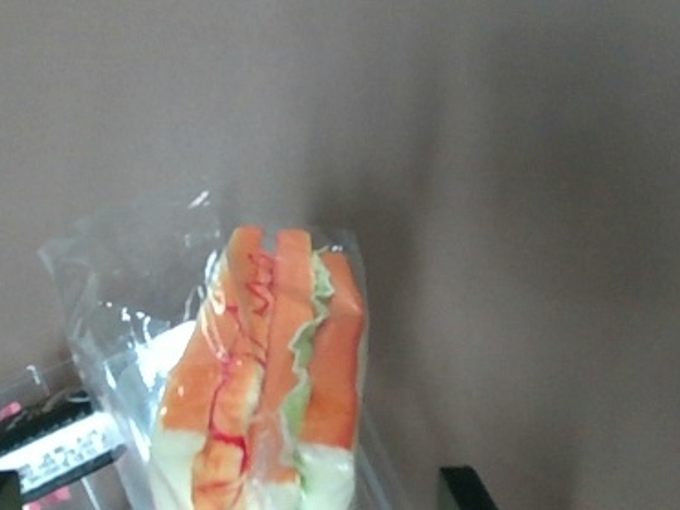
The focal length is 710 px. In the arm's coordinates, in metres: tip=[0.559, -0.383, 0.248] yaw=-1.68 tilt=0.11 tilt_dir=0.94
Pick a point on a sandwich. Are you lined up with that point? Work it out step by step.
Sandwich: pixel (257, 433)
Spot straight below the gripper: (244, 454)
Error right in the picture ≈ 0.004 m
Error up in the picture ≈ 0.004 m
Picture right, in the arm's axes = (cos(yaw), sin(yaw)) = (cos(-1.68), sin(-1.68)) = (-0.109, -0.994)
Picture up, in the arm's axes = (-sin(yaw), cos(yaw)) = (0.994, -0.109)
Move = error right × picture right + error up × picture up = 0.004 × (-0.109, -0.994) + 0.004 × (0.994, -0.109) = (0.004, -0.004) m
New position = tip + move = (0.559, -0.383) + (0.004, -0.004) = (0.563, -0.387) m
Length of the move = √(0.004² + (-0.004)²) = 0.006 m
Lined up (within 0.02 m)? 0.006 < 0.02, so yes
